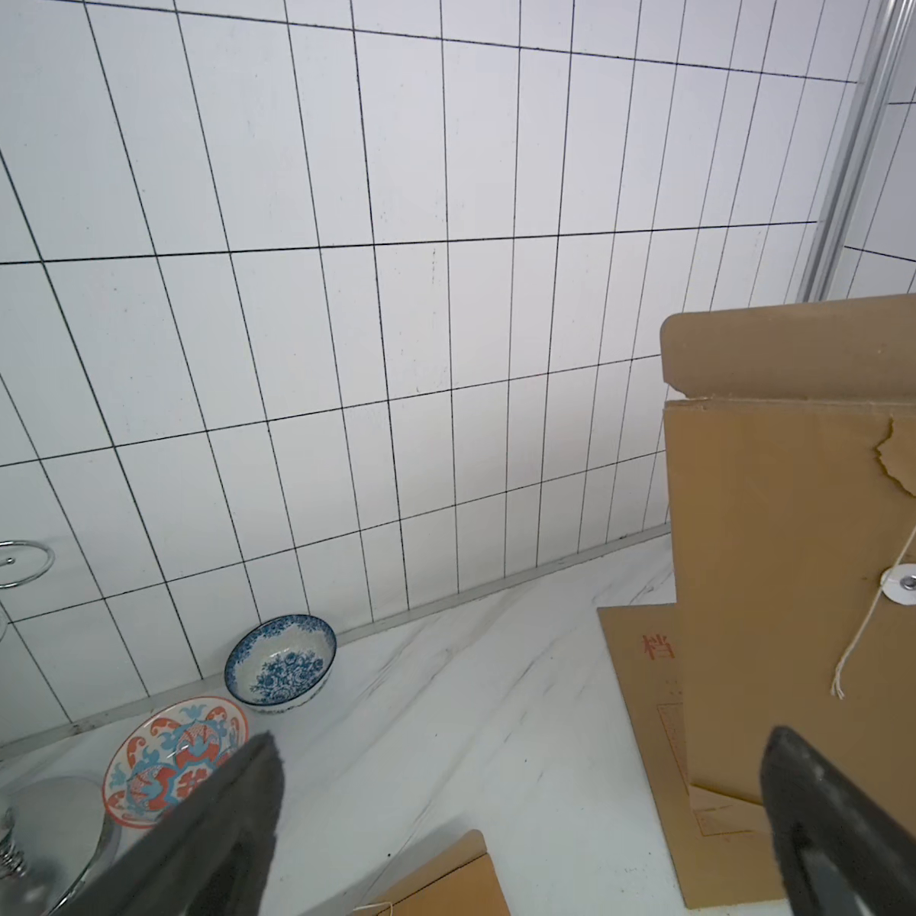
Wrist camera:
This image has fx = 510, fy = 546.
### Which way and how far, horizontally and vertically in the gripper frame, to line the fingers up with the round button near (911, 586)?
19.5 cm to the right, 7.2 cm down

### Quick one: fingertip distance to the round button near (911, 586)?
24.5 cm

